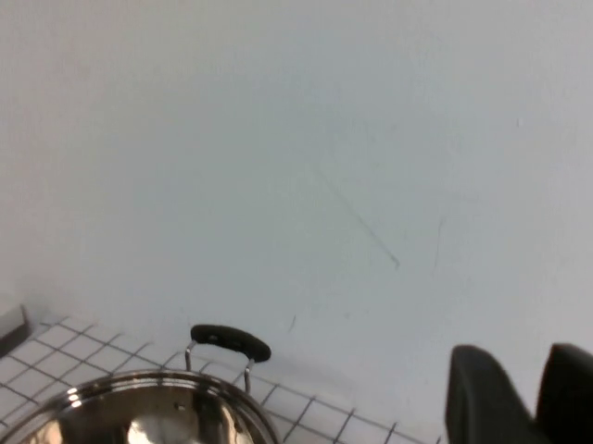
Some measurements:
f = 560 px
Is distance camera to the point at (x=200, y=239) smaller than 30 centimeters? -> No
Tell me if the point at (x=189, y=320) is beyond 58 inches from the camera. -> No
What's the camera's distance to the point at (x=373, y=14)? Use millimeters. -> 419
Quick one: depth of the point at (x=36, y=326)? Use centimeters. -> 81.1
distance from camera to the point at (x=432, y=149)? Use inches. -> 17.3
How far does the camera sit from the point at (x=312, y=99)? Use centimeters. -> 47.0
